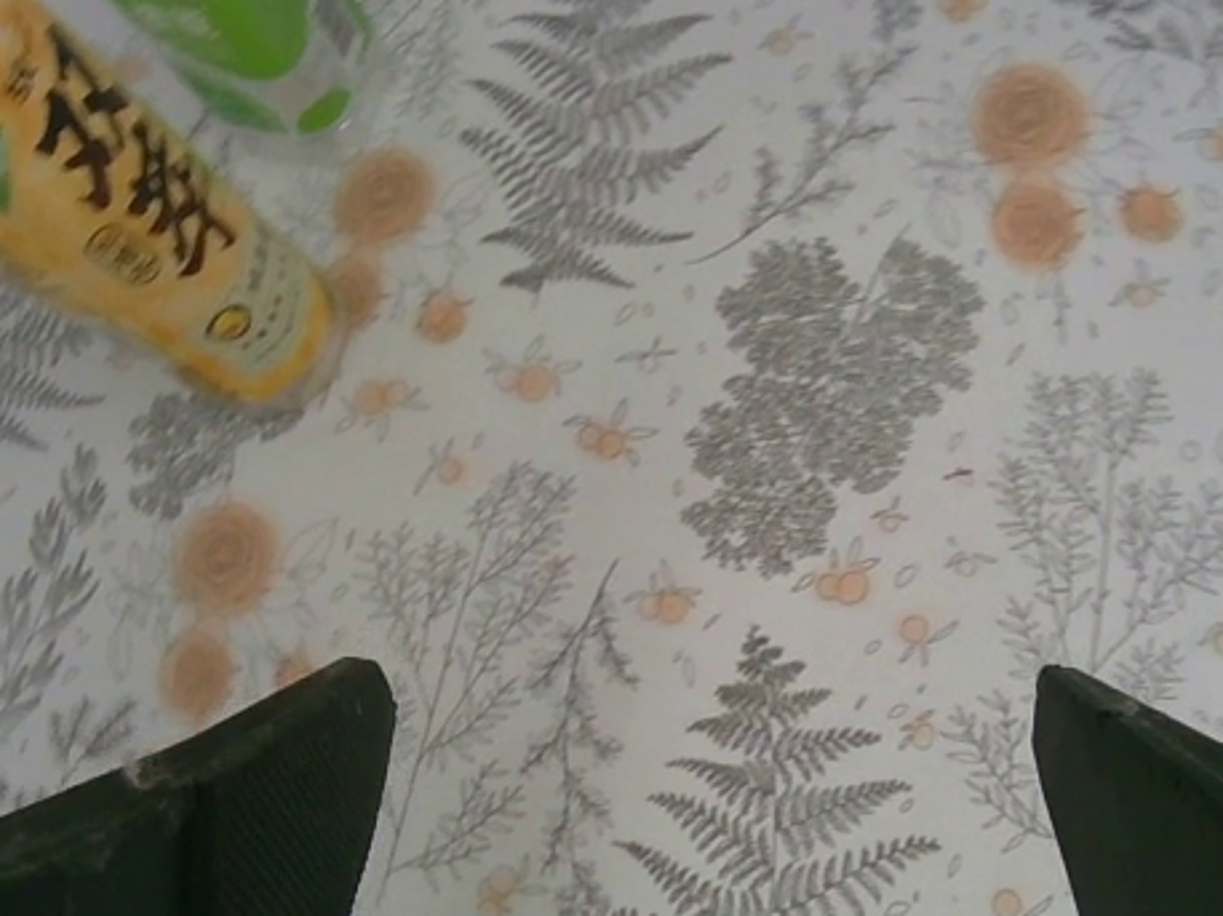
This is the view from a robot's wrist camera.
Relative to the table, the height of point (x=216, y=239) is 8.3 cm.
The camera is 34.4 cm above the table.
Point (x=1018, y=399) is 0.0 cm above the table.
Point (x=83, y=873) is 27.0 cm above the table.
